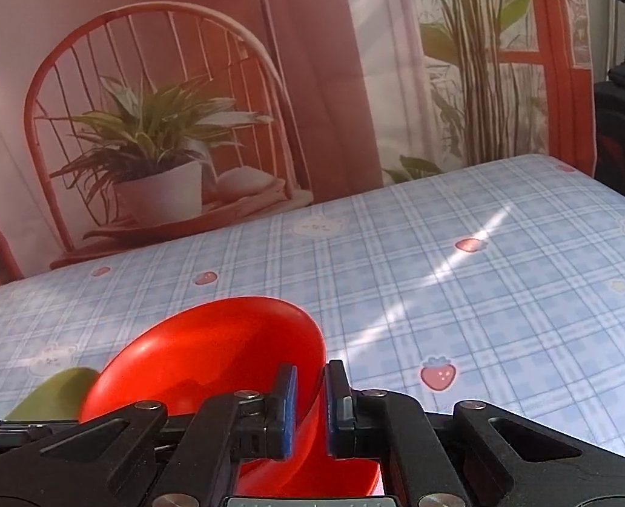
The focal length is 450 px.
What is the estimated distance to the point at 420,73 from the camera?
621 millimetres

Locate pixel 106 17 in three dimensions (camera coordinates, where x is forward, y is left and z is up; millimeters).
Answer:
(528, 289, 334)

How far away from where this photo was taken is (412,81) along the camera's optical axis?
0.63 metres

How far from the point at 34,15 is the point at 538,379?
750 millimetres

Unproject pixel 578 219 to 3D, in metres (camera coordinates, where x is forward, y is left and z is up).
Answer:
(0.410, -0.275, 0.036)

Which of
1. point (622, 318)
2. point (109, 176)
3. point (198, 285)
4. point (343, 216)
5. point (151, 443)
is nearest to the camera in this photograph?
point (151, 443)

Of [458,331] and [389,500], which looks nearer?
[389,500]

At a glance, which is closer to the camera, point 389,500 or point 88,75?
point 389,500

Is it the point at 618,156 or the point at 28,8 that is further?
the point at 618,156

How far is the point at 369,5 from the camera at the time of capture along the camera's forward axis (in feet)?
1.84

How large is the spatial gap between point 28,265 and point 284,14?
24.12 inches

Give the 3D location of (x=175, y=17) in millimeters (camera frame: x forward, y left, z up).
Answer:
(543, 187, 325)

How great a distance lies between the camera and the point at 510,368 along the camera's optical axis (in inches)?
11.18

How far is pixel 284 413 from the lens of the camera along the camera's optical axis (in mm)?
97

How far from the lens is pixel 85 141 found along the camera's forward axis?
2.027 ft

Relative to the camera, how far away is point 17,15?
0.50 m

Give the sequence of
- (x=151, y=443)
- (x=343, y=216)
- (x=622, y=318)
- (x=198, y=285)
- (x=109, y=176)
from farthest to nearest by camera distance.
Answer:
1. (x=109, y=176)
2. (x=343, y=216)
3. (x=198, y=285)
4. (x=622, y=318)
5. (x=151, y=443)

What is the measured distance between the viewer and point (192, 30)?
1.824ft

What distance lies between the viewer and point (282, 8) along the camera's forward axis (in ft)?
1.82

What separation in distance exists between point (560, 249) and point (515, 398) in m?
0.18

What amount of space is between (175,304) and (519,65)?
59.7 centimetres

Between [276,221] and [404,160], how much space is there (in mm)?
247

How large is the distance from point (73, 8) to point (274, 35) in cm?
29.9
